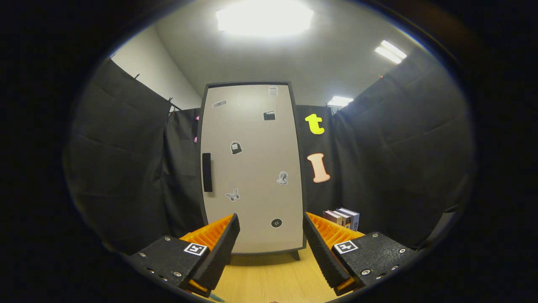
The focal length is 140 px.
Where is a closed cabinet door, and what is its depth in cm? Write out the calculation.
Location: (252, 168)
Opposite edges: (201, 170), (300, 166)
Size in pixels = √((300 − 201)² + (170 − 166)²) = 99 px
Physical size ≈ 33.4 cm
Depth = focal length × physical size / size in pixels = 140 × 33.4 / 99 = 47.2 cm
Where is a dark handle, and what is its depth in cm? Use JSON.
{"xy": [207, 172], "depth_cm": 41.4}
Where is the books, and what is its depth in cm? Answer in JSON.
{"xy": [345, 219], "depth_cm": 49.8}
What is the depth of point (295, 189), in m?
0.451
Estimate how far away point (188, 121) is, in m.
1.317
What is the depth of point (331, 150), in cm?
134.3
